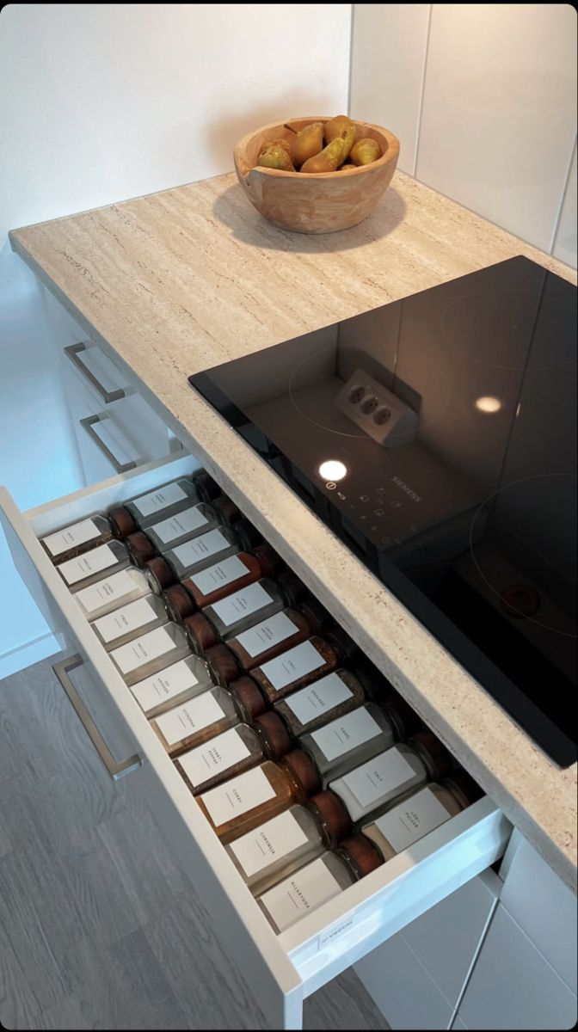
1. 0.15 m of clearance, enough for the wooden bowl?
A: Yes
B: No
B
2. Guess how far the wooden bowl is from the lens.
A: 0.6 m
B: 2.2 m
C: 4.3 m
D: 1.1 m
B
